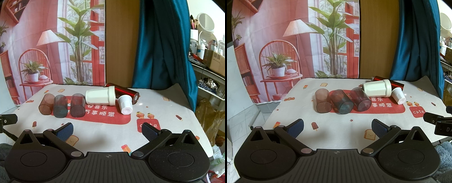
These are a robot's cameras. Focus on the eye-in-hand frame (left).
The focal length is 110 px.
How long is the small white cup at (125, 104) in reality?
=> 85 mm
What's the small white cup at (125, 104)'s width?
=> 55 mm
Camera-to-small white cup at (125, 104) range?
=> 419 mm
